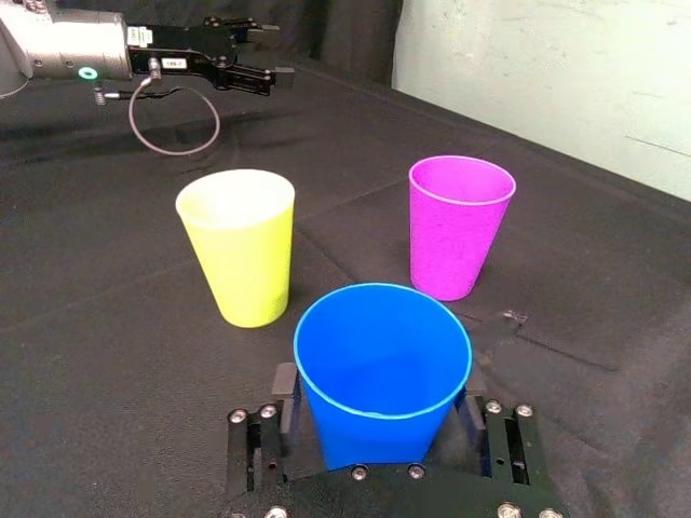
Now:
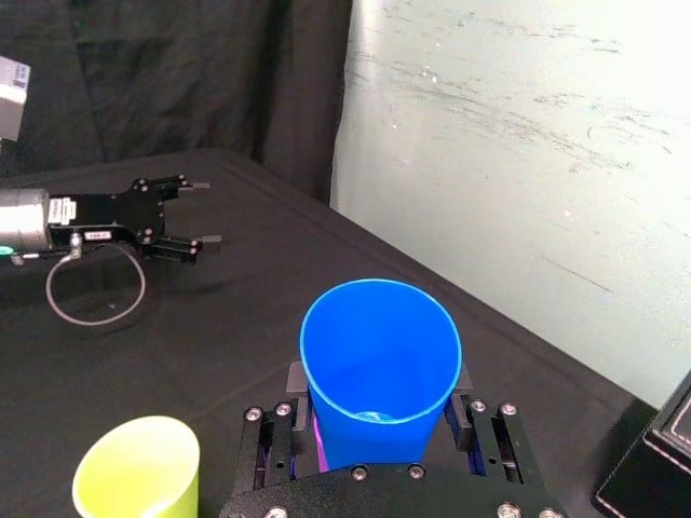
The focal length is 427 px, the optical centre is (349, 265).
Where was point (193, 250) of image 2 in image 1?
[267, 77]
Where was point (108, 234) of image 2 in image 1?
[184, 63]
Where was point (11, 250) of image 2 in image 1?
[96, 74]
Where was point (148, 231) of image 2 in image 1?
[222, 57]
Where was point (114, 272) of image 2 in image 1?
[187, 132]
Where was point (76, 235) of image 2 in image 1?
[153, 60]
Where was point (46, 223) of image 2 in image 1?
[126, 46]
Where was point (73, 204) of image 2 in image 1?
[150, 32]
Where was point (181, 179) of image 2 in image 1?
[251, 21]
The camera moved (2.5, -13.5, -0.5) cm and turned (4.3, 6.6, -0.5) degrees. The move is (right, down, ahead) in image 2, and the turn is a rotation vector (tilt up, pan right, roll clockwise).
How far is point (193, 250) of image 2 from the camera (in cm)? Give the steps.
In image 1: (267, 77)
Lens distortion: small
With the camera's turn undone = (267, 77) rotated by (-4.3, -6.6, 0.5) degrees = (219, 108)
Disparity in y = 108 - 250 = -142 px
Pixels from centre = 108 - 265 = -157 px
Depth = (focal length * move down - pixels from centre * move ahead) / disparity = (427 * (-13.5) - (-157) * (-0.5)) / (-142) = (-5764.5 - 78.5) / (-142) = -5843 / (-142) = 41.1 cm
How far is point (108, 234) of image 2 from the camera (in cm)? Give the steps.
In image 1: (184, 63)
Lens distortion: small
With the camera's turn undone = (184, 63) rotated by (-4.3, -6.6, 0.5) degrees = (133, 90)
Disparity in y = 90 - 234 = -144 px
Pixels from centre = 90 - 265 = -175 px
Depth = (focal length * move down - pixels from centre * move ahead) / disparity = (427 * (-13.5) - (-175) * (-0.5)) / (-144) = (-5764.5 - 87.5) / (-144) = -5852 / (-144) = 40.6 cm
